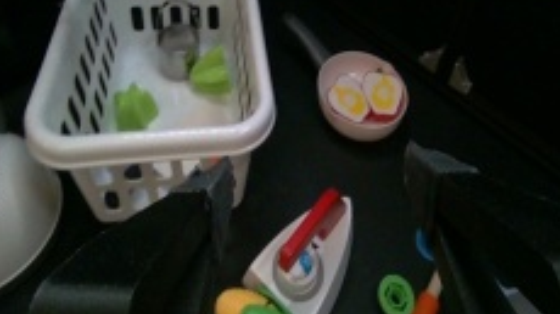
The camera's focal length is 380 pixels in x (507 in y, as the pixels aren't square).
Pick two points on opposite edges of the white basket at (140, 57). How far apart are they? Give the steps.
Real size ≈ 20.2 cm
Edge pixels: (37, 77), (269, 77)
Size in the image = 269 - 37 = 232 px
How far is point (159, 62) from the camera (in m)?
0.514
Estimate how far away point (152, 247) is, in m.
0.085
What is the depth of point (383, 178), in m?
0.452
